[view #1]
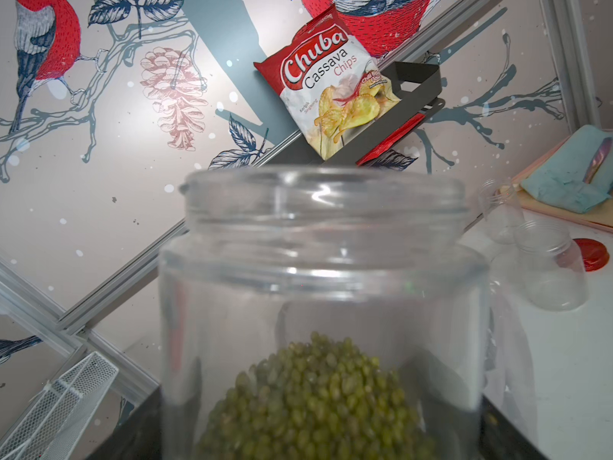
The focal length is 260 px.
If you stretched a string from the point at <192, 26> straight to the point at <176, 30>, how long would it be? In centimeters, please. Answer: 2.8 centimeters
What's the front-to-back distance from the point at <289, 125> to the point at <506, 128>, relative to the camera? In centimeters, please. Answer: 10.8 centimeters
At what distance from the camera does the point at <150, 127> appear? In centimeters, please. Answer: 48.3 centimeters
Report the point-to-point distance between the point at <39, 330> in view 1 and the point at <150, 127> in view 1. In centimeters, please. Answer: 41.4 centimeters
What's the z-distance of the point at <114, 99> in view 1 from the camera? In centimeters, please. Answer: 45.8 centimeters
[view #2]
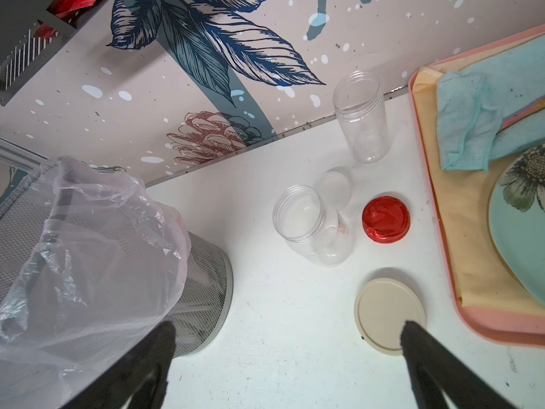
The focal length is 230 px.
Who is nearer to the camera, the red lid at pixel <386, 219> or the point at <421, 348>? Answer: The point at <421, 348>
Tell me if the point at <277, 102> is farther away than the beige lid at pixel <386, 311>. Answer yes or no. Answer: Yes
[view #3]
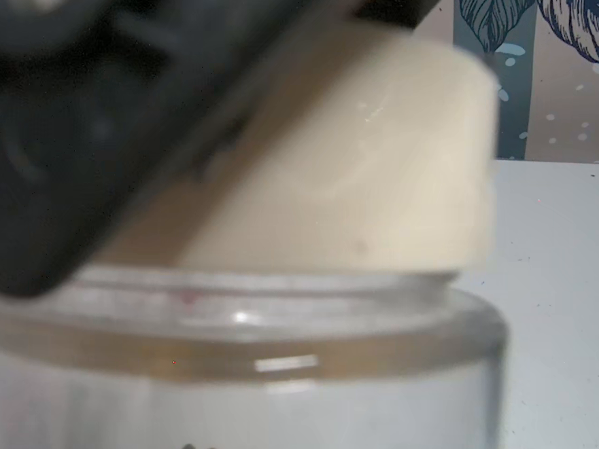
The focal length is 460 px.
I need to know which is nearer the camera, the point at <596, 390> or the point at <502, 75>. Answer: The point at <596, 390>
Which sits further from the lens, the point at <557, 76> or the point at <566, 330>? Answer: The point at <557, 76>
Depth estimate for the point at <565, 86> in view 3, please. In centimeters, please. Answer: 66.0 centimeters
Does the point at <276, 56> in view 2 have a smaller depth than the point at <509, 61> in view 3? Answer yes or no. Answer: Yes
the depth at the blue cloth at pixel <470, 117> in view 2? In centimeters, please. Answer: 29.8 centimeters
